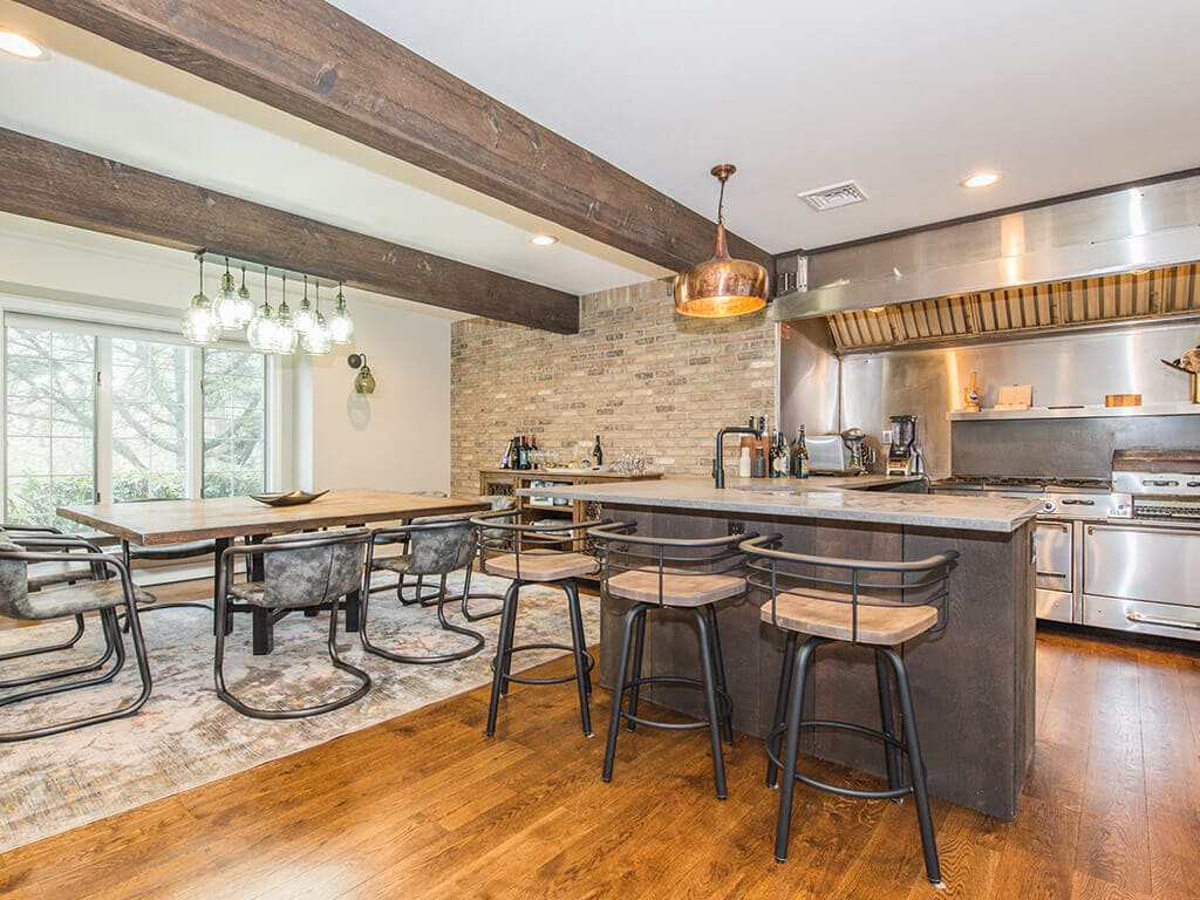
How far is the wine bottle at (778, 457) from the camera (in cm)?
448.0
